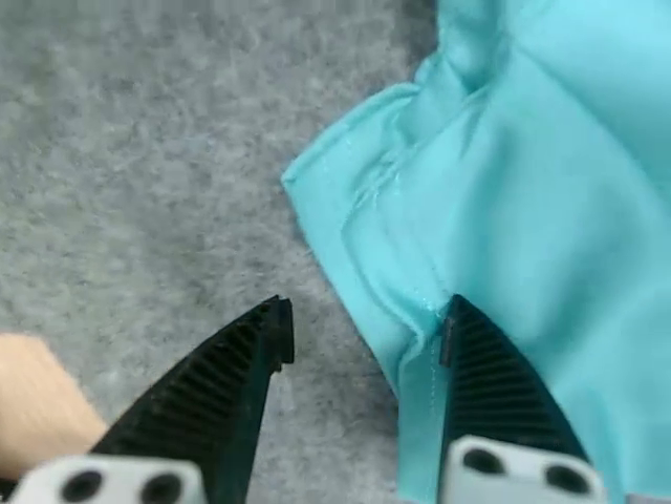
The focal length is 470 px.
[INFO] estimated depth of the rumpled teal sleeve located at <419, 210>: 10.3 cm
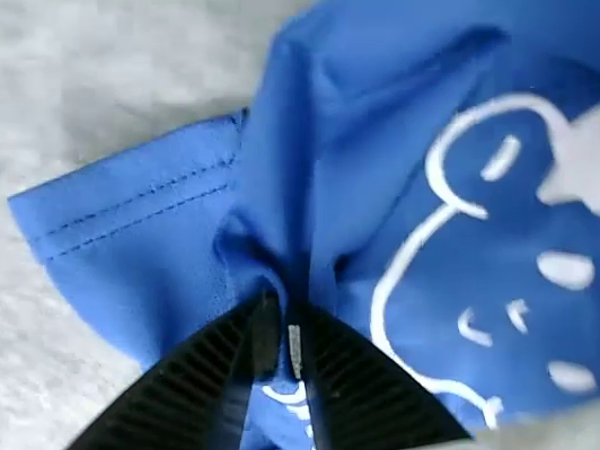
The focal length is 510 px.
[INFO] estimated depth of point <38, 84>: 13.9 cm
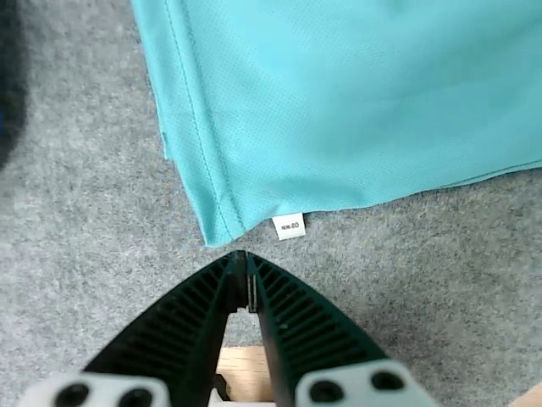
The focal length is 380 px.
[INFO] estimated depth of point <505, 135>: 17.7 cm
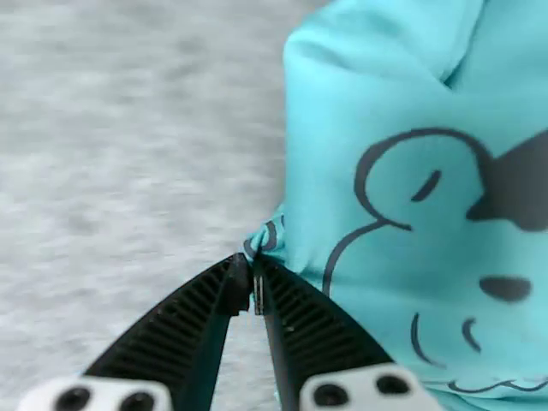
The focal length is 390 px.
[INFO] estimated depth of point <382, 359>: 8.3 cm
